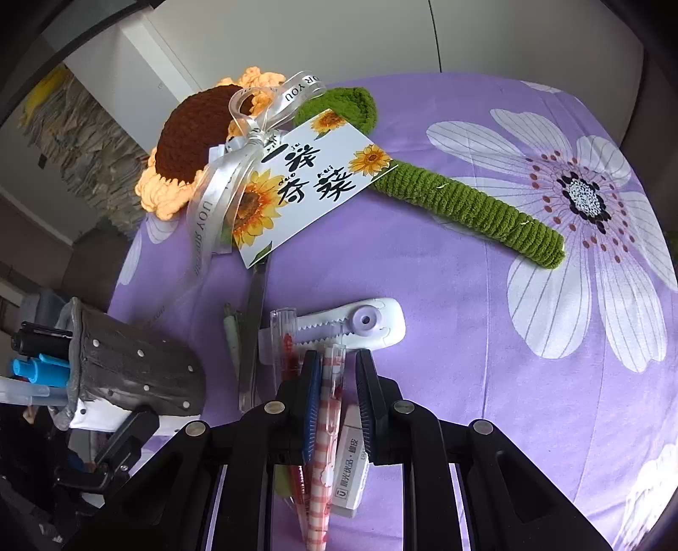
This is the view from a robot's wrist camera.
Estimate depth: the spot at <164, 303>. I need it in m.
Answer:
0.199 meters.
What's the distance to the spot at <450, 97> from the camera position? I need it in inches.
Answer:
7.7 inches.
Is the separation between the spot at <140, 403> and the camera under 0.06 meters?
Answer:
No.
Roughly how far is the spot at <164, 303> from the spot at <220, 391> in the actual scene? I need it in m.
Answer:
0.109 meters.
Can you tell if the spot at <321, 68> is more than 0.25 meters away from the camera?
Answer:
Yes.
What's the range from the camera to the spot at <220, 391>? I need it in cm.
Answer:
14.9 centimeters.
